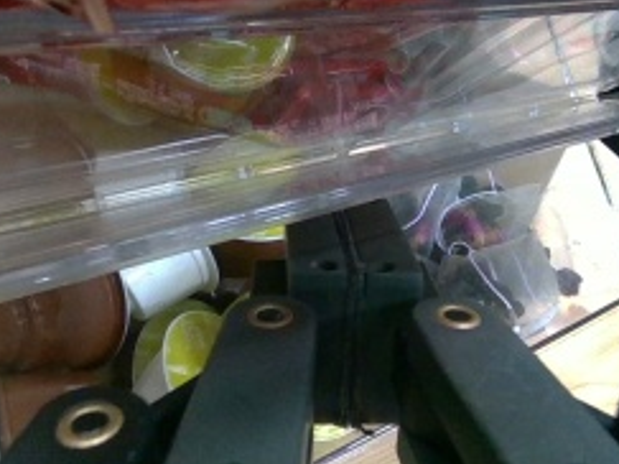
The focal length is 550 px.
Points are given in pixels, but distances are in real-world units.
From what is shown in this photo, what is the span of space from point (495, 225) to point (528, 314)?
0.188 ft

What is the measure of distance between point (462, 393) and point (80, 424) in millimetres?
43

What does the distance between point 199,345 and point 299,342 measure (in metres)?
0.108

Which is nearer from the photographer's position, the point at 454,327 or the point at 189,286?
the point at 454,327

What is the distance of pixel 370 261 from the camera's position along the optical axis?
91 millimetres

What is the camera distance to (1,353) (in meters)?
0.150

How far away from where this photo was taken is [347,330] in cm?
8.8

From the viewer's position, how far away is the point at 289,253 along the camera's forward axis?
9.4cm

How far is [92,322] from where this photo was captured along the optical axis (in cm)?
16.4

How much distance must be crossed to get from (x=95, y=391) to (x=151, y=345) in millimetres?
116

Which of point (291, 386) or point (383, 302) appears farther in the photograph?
point (383, 302)

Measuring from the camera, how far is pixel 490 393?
2.44 inches

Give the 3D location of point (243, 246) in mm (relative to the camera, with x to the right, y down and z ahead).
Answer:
(-22, 5, 183)

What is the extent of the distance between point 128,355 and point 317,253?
11.3 cm

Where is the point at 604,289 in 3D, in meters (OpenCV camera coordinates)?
(0.130, 0.025, 0.245)

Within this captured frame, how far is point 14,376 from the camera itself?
5.71 inches

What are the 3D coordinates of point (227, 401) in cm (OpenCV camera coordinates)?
(-0.9, 1.9, 6.1)

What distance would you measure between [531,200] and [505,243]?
4.0 centimetres

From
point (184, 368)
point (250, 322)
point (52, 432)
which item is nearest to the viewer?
point (52, 432)

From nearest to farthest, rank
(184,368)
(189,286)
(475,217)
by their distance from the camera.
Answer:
1. (184,368)
2. (189,286)
3. (475,217)

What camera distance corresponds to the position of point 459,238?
0.824 feet

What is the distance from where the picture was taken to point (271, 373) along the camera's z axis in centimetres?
6.6
